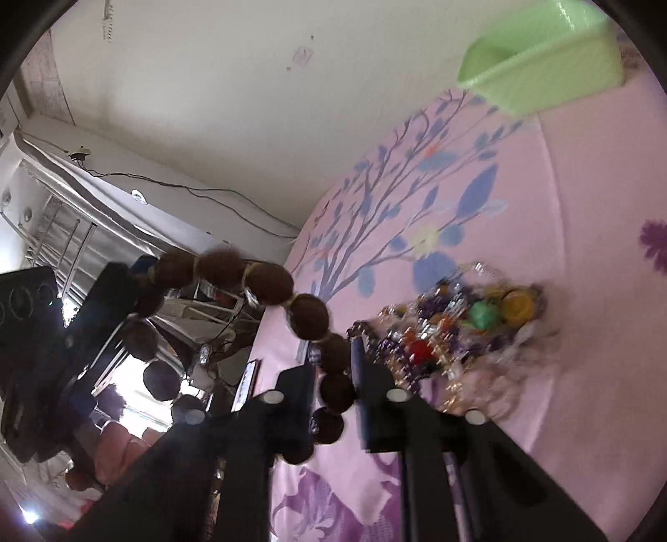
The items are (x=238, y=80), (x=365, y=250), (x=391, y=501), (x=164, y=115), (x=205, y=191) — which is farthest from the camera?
(x=205, y=191)

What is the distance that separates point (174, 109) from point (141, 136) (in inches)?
9.19

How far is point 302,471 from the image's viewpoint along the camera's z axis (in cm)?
19.5

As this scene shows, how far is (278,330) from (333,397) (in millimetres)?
379

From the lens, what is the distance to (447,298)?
14.7 cm

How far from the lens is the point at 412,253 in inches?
8.09

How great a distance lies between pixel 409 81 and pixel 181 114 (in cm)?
51.9

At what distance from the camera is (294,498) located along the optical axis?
0.604ft

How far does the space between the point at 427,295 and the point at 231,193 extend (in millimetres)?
745

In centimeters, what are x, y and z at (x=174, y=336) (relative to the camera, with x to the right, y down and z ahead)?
(-60.2, 19.3, 80.8)

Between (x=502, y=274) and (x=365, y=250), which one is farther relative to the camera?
(x=365, y=250)

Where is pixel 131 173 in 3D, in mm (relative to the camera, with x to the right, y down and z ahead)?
(-683, -373, 592)

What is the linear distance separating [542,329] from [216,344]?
2.703ft

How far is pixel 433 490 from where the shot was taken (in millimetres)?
42

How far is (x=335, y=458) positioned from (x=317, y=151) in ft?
1.723

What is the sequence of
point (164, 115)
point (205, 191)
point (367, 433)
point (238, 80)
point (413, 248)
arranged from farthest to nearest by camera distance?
point (205, 191)
point (164, 115)
point (238, 80)
point (413, 248)
point (367, 433)

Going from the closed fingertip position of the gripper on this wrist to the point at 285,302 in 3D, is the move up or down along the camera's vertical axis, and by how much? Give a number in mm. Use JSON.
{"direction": "up", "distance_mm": 31}

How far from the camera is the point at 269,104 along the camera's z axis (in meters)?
0.388

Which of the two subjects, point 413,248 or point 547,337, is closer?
point 547,337

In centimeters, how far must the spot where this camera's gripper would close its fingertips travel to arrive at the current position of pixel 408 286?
9.1

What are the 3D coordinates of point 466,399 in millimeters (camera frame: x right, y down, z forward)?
(66, 58, 108)

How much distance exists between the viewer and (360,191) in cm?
40.7

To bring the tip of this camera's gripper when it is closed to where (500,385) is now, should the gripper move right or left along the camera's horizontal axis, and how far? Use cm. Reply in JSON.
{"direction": "right", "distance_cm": 7.6}

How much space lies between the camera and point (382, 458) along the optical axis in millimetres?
132

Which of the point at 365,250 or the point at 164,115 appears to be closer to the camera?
the point at 365,250

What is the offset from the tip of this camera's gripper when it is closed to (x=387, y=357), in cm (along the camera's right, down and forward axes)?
(3.5, 1.4, 4.0)

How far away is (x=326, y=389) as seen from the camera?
9.2cm
